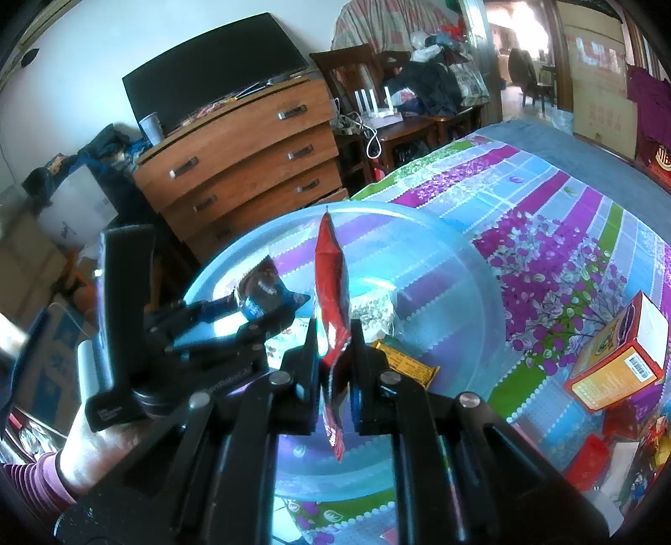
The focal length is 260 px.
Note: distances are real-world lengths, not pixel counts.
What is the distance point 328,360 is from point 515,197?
0.56m

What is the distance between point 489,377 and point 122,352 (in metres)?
0.23

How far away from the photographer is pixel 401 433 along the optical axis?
56 millimetres

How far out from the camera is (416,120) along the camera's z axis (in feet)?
4.07

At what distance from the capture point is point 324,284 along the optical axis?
0.339 ft

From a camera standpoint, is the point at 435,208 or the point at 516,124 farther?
the point at 516,124

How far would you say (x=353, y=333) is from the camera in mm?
109

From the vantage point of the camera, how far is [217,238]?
3.452 ft

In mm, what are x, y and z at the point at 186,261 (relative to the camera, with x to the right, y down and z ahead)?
(-661, -23, 1053)

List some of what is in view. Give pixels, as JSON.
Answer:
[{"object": "orange carton", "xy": [617, 356]}, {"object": "yellow packet", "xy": [407, 367]}]

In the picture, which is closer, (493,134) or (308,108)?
(493,134)

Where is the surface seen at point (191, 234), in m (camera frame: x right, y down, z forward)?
(-0.567, -0.132, 0.939)

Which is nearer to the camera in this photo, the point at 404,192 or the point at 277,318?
the point at 277,318

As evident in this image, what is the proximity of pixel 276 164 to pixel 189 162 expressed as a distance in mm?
354

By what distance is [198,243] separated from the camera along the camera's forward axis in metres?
1.01

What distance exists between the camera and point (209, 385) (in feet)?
0.37

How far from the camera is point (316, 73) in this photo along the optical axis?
3.862ft

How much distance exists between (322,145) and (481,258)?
951 millimetres
